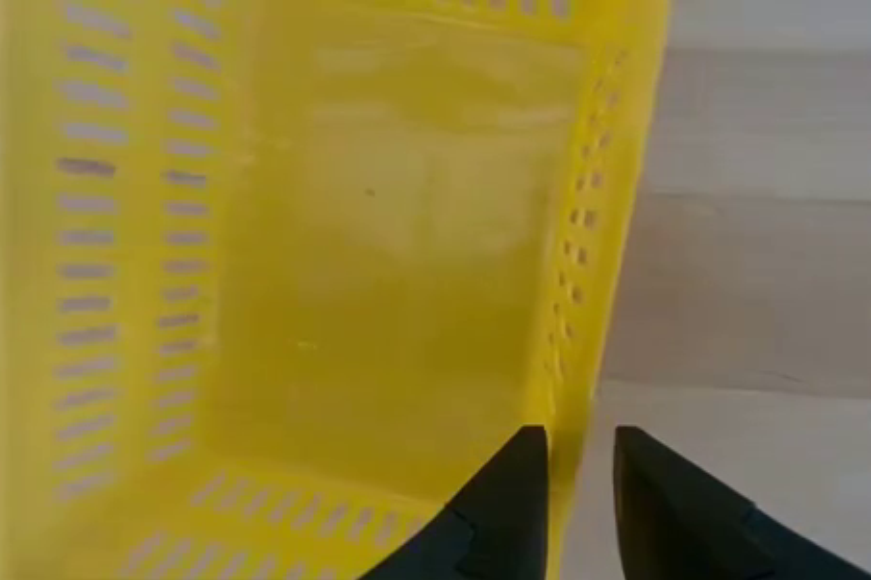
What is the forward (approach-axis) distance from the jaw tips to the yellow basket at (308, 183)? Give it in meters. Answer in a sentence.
Ignoring sideways offset, the yellow basket at (308, 183) is ahead of the fingertips along the tool axis by 0.064 meters.
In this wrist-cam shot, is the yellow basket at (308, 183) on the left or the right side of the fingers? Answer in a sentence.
To line up with the yellow basket at (308, 183), the gripper must shift left.
